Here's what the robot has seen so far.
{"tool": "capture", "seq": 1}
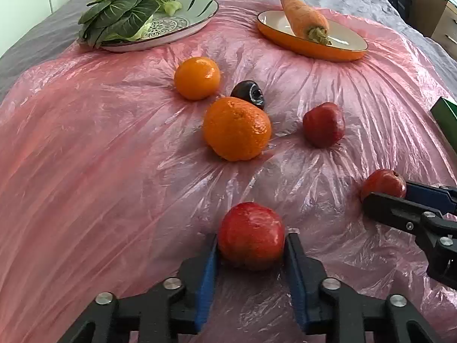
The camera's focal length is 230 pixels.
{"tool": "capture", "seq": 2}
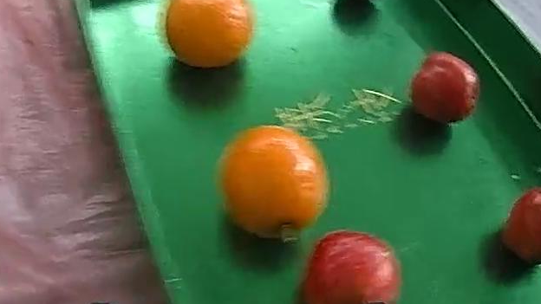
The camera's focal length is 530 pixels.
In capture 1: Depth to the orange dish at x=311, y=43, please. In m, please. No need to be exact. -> 0.24
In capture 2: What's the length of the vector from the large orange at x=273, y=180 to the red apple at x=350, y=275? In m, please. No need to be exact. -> 0.04
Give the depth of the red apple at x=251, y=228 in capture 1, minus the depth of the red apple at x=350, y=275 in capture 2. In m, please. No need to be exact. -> -0.07
